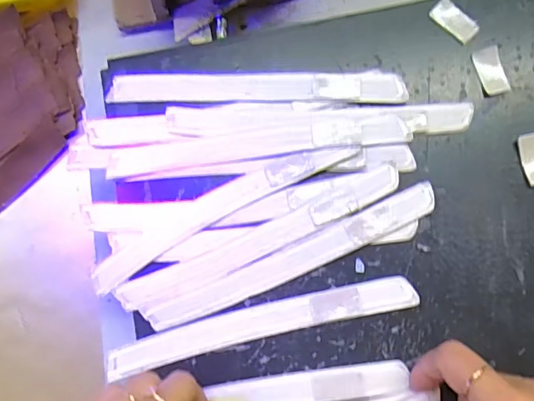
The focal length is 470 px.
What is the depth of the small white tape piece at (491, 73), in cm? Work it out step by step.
Opposite edges: (483, 48), (499, 94)
True span ≈ 3.1 cm
Span in pixels = √((499 - 483)² + (94 - 48)²) = 49 px
Depth = focal length × true span / span in pixels = 470 × 3.1 / 49 = 29.7 cm
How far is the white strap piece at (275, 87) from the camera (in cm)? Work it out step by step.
Opposite edges: (110, 87), (406, 87)
True span ≈ 19.3 cm
Span in pixels = 406 - 110 = 296 px
Depth = focal length × true span / span in pixels = 470 × 19.3 / 296 = 30.6 cm
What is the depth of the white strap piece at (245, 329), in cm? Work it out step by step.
Opposite edges: (106, 361), (414, 287)
True span ≈ 19.5 cm
Span in pixels = √((414 - 106)² + (361 - 287)²) = 317 px
Depth = focal length × true span / span in pixels = 470 × 19.5 / 317 = 28.9 cm
